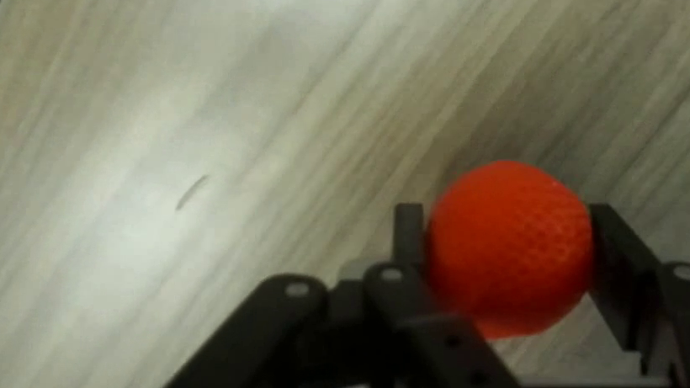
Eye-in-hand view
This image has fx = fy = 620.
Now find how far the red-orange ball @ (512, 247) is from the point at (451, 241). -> 1.5 cm.
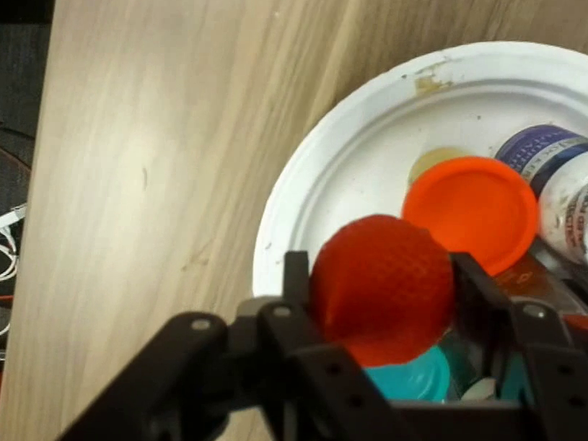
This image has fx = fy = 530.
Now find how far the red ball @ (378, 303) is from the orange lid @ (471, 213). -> 8.4 cm.
